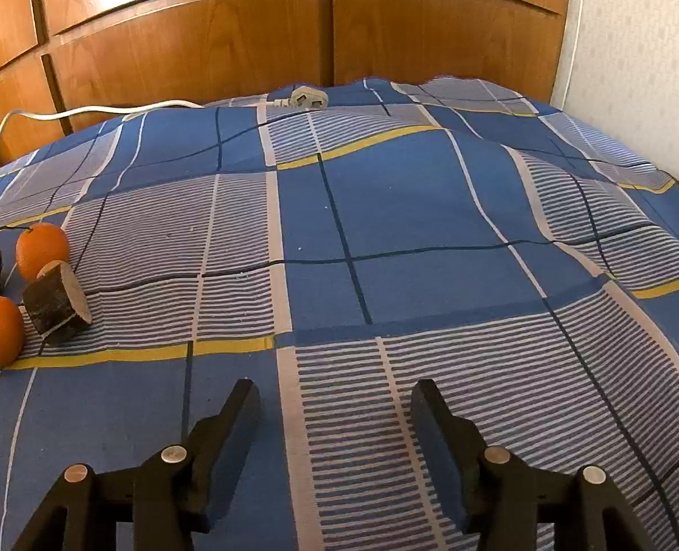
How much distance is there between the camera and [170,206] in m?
0.219

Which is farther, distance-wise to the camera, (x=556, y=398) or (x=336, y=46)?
(x=336, y=46)

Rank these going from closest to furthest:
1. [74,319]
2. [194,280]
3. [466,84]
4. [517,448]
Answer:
[517,448] < [74,319] < [194,280] < [466,84]

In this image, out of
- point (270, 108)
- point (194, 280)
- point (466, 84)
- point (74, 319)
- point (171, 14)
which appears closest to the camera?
point (74, 319)

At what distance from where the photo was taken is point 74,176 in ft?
0.883

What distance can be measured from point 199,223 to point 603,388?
23.9 cm

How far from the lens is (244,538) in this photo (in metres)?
0.083

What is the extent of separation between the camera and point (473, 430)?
81 mm

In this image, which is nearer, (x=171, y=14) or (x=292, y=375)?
(x=292, y=375)

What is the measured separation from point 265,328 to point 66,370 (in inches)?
4.09

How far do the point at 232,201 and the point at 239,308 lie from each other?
0.093 m

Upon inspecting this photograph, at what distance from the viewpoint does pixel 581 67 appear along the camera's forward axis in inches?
15.28

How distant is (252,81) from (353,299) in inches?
15.02

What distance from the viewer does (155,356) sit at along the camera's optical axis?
5.28 inches

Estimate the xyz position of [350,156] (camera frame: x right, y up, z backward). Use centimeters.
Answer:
(0.8, 8.7, -24.4)

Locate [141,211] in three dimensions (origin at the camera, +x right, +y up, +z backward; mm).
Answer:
(-139, 47, -216)

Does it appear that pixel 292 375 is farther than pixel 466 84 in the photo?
No

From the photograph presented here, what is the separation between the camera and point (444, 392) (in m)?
0.125

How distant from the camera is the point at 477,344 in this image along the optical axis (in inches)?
5.55

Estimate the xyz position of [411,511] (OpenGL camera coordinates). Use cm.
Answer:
(2.3, -7.5, -9.1)

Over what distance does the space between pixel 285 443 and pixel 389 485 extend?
0.039 m

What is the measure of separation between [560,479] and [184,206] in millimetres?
243

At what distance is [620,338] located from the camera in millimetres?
128
